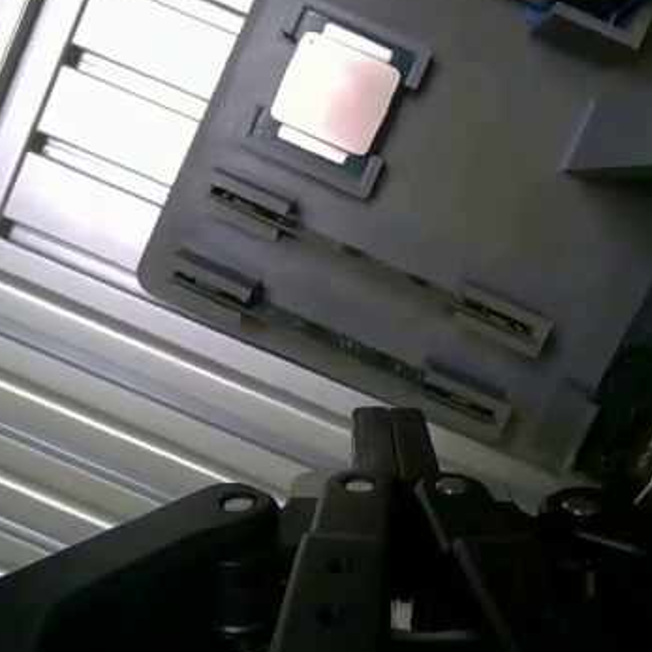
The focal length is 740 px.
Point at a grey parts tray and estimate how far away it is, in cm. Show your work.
Pixel: (446, 273)
Edges: (363, 389), (523, 12)
Span in pixels = sqrt((523 - 363)**2 + (389 - 12)**2) = 410 px
True span ~ 16.7 cm
Depth = focal length * true span / span in pixels = 740 * 16.7 / 410 = 30.1 cm
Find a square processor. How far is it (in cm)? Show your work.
Pixel: (337, 91)
Edges: (287, 72), (385, 115)
Span in pixels = sqrt((385 - 287)**2 + (115 - 72)**2) = 107 px
True span ~ 4.2 cm
Depth = focal length * true span / span in pixels = 740 * 4.2 / 107 = 29.0 cm
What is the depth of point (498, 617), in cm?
7.6
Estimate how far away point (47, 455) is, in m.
0.320
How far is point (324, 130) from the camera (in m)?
0.289
